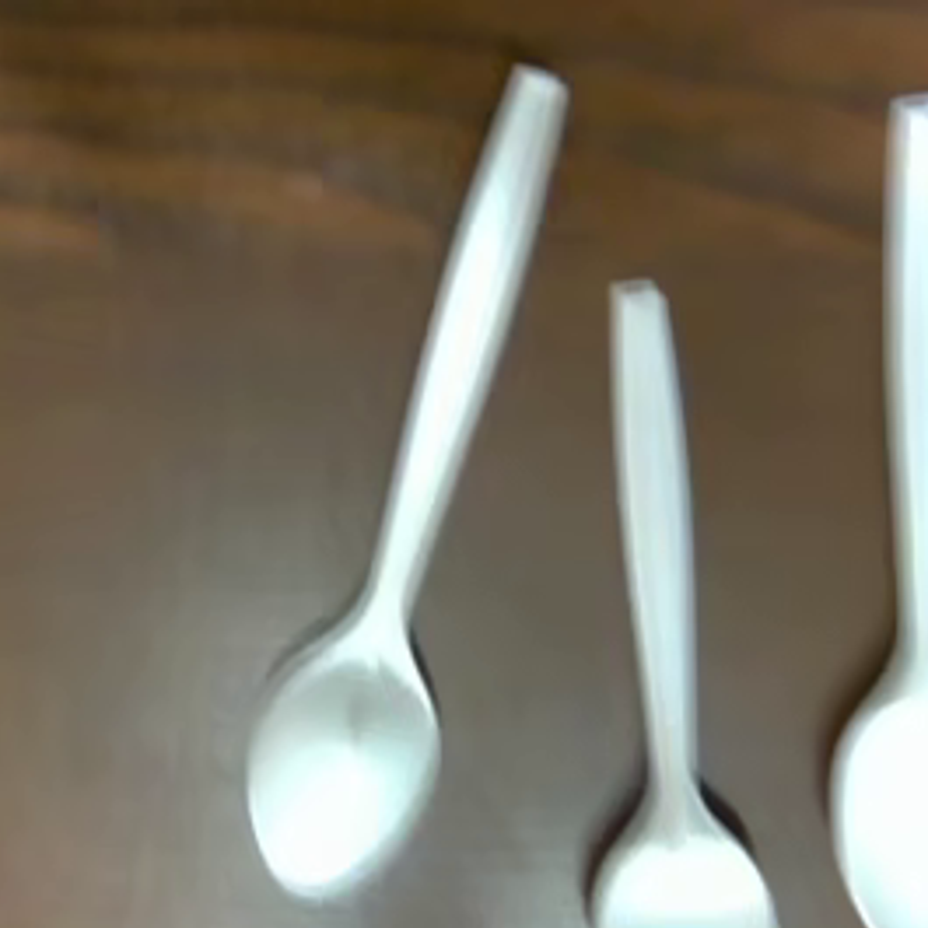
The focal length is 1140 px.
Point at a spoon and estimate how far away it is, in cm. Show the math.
Location: (341, 765)
Edges: (297, 895), (566, 87)
Span in pixels = √((566 - 297)² + (895 - 87)²) = 852 px
True span ≈ 16.9 cm
Distance from the camera = focal length × true span / span in pixels = 1140 × 16.9 / 852 = 22.6 cm
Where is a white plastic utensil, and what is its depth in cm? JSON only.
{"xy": [684, 908], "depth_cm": 24.5}
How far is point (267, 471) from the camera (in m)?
0.223
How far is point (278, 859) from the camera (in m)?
0.248
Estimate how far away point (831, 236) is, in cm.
20.4
